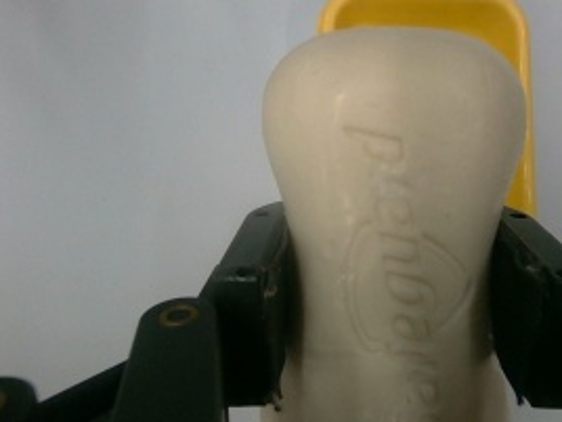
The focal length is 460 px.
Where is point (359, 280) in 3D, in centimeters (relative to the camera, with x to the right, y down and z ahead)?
(1.2, 1.0, 6.7)

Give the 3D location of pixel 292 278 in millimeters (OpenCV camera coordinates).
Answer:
(2, 12, 80)

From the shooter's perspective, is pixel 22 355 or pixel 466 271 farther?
pixel 22 355

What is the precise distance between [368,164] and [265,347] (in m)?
0.032

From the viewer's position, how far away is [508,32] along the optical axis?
190 millimetres

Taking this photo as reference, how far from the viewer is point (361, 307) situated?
0.067m

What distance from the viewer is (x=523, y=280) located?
7.0cm

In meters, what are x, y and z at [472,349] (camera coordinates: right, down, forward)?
(0.031, 0.023, 0.071)

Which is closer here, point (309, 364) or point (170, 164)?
point (309, 364)

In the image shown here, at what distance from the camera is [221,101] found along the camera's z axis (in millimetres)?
227

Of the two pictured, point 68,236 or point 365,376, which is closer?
point 365,376

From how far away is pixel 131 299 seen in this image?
22.3 cm

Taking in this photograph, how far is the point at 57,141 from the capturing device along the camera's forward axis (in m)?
0.229

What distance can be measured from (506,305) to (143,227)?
0.182 metres

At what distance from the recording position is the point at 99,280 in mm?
224

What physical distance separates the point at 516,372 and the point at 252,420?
0.172 metres

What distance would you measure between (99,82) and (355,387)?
20.8 centimetres

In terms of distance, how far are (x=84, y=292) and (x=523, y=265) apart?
0.203 m

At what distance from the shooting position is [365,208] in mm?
66

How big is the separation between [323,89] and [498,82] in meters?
0.027

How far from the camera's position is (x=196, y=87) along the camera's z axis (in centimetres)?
22.8
